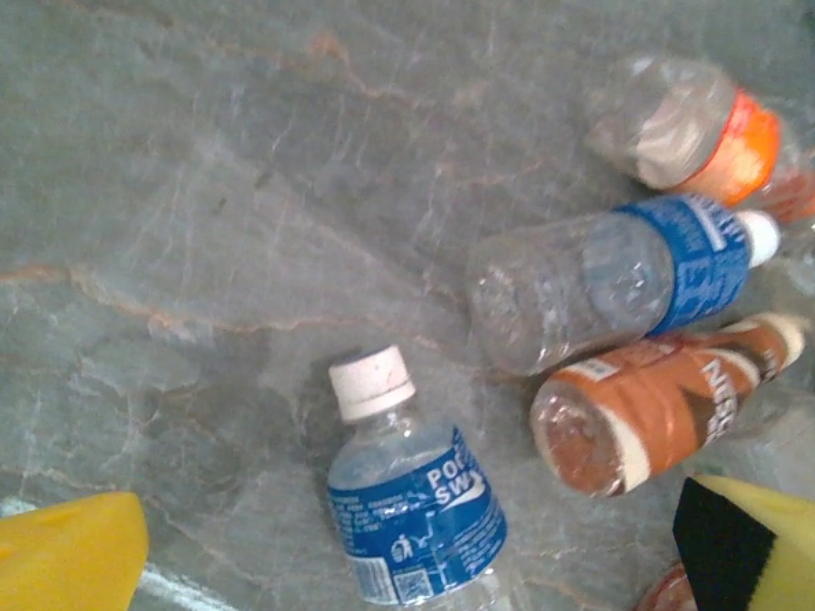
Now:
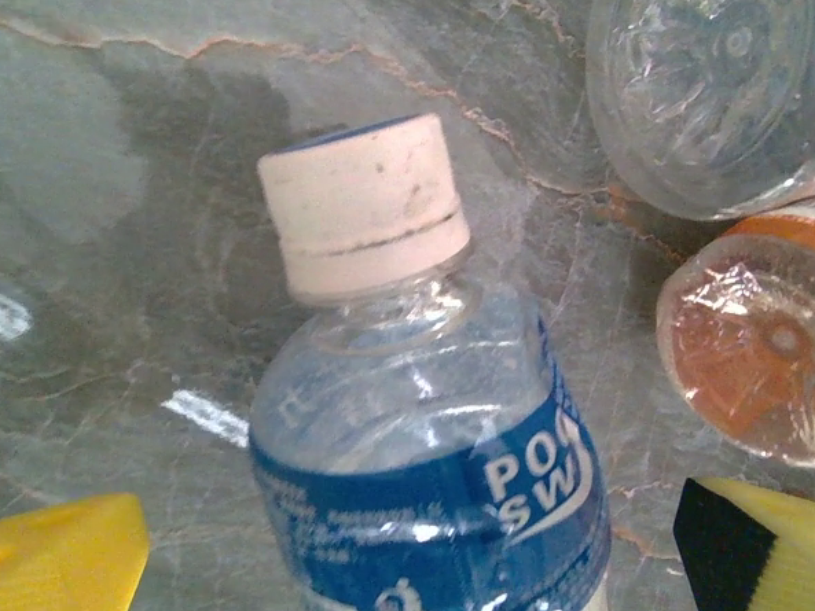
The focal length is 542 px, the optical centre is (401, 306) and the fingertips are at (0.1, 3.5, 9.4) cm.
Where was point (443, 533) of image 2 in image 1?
[415, 506]
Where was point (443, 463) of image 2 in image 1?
[411, 474]
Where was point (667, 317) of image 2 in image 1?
[538, 429]
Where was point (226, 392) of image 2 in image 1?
[305, 489]
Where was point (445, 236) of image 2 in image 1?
[404, 390]
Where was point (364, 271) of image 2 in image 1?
[374, 406]
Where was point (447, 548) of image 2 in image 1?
[418, 514]
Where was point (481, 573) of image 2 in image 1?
[433, 526]
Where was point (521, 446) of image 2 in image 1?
[440, 465]
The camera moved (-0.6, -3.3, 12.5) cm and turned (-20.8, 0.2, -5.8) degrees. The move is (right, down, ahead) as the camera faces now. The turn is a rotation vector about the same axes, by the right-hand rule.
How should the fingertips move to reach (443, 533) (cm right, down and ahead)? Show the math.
Match in image 1: (415, 506)
Lens distortion: small
Without the rotation = (415, 506) rotated by (20.8, -0.2, 5.8) degrees = (403, 301)
Shift in y = 301 - 533 = -232 px
Pixels from centre = 301 - 306 = -5 px
Depth = (focal length * move down - pixels from centre * move ahead) / shift = (542 * (-3.3) - (-5) * 12.5) / (-232) = (-1788.6 - (-62.5)) / (-232) = -1726.1 / (-232) = 7.4 cm
Right of the camera = (x - centre x) * depth / focal length = (443 - 401) * 7.4 / 542 = 0.6 cm
Down from the camera = (y - centre y) * depth / focal length = (533 - 306) * 7.4 / 542 = 3.1 cm
From the fingertips = (right, down, depth) - fingertips = (0.6, 3.1, 7.4) - (0.1, 3.5, 9.4) = (0.5, -0.4, -2.0) cm
Would the fingertips close on that exact spot? maybe
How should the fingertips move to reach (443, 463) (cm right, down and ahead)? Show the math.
Match in image 1: (411, 474)
Lens distortion: small
Without the rotation = (411, 474) rotated by (20.8, -0.2, 5.8) degrees = (402, 272)
Shift in y = 272 - 463 = -191 px
Pixels from centre = 272 - 306 = -34 px
Depth = (focal length * move down - pixels from centre * move ahead) / shift = (542 * (-3.3) - (-34) * 12.5) / (-191) = (-1788.6 - (-425)) / (-191) = -1363.6 / (-191) = 7.1 cm
Right of the camera = (x - centre x) * depth / focal length = (443 - 401) * 7.1 / 542 = 0.6 cm
Down from the camera = (y - centre y) * depth / focal length = (463 - 306) * 7.1 / 542 = 2.1 cm
From the fingertips = (right, down, depth) - fingertips = (0.6, 2.1, 7.1) - (0.1, 3.5, 9.4) = (0.5, -1.4, -2.3) cm
Would the fingertips close on that exact spot? no
